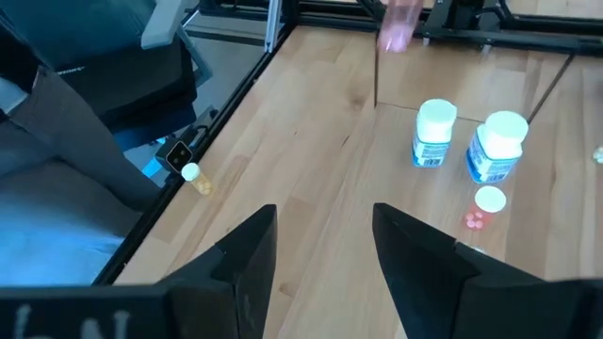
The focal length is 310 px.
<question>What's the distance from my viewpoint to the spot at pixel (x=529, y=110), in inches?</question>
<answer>18.7 inches</answer>
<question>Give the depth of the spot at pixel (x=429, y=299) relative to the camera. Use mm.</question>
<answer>72 millimeters</answer>
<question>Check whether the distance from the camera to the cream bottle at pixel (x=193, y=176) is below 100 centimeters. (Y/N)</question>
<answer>Y</answer>
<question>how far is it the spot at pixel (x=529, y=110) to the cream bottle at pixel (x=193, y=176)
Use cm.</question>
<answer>53.1 centimeters</answer>
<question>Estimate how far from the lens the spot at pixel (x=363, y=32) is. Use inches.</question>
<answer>26.1 inches</answer>
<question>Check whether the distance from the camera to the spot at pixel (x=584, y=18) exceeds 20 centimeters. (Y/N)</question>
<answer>Y</answer>
